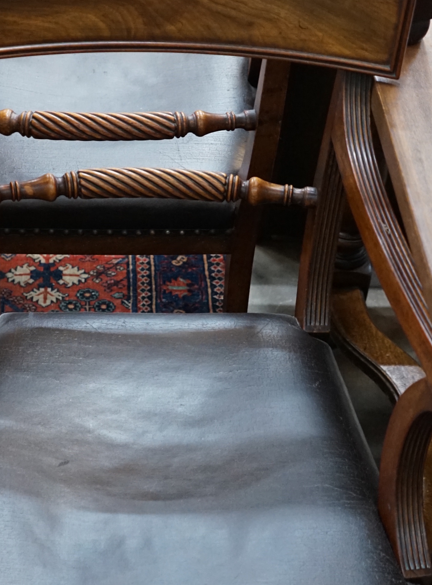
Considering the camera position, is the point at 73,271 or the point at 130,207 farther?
the point at 73,271

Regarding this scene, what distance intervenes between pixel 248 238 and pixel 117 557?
1.91 ft

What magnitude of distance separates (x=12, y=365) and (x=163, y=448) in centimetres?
20

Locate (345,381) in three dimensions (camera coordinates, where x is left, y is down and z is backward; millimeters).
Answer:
(-244, 169, -1787)

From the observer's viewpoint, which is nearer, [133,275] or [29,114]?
[29,114]

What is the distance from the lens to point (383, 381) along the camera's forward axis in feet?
5.07

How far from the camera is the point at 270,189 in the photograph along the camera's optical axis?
114cm

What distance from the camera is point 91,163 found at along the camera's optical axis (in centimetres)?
136

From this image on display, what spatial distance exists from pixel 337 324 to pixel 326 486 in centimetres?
75

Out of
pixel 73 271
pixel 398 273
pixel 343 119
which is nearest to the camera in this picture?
pixel 398 273

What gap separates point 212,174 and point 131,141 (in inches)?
8.6

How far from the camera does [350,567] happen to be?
2.85ft

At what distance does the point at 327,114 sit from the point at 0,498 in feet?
2.53

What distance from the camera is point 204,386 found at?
1.05 m

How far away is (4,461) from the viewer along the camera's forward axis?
36.7 inches

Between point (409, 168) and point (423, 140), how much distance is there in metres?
0.05

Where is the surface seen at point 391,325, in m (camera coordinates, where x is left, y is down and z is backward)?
(-0.35, 0.07, -1.88)

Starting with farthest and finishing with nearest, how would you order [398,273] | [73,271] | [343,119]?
[73,271] → [343,119] → [398,273]

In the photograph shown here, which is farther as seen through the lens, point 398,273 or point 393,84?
point 393,84

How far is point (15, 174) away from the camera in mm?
1320

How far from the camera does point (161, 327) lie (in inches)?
44.8

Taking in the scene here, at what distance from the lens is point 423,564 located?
2.90 ft

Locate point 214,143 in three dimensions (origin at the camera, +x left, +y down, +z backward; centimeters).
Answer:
(0, -22, -140)
